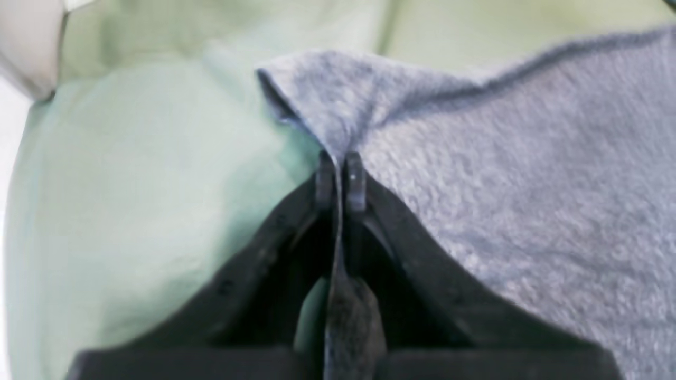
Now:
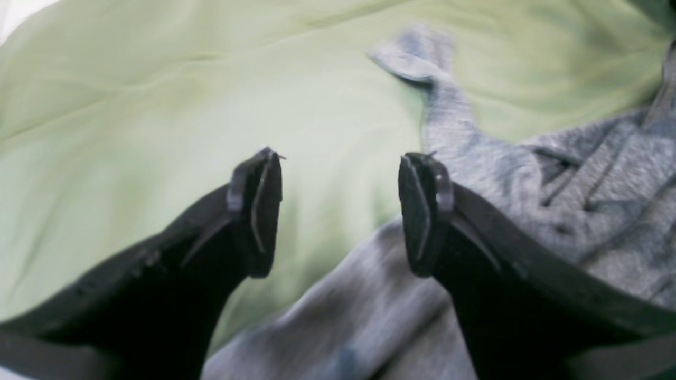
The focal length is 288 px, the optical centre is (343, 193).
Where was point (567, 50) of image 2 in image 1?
out of view
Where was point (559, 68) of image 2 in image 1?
out of view
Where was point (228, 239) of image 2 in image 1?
on the gripper
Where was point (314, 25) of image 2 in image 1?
out of view
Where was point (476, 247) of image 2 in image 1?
on the gripper
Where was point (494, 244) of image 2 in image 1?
on the gripper
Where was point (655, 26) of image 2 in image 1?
out of view
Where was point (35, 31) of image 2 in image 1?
out of view
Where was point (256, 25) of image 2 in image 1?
out of view
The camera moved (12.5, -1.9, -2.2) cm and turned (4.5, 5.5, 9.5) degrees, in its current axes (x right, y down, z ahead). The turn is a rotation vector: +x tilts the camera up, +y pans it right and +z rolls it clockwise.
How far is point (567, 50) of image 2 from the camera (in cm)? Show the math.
Same point in image 1: out of view, so can't triangulate
Depth ≈ 27.6 cm
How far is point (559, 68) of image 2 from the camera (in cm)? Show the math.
Same point in image 1: out of view, so can't triangulate
Depth ≈ 26.6 cm
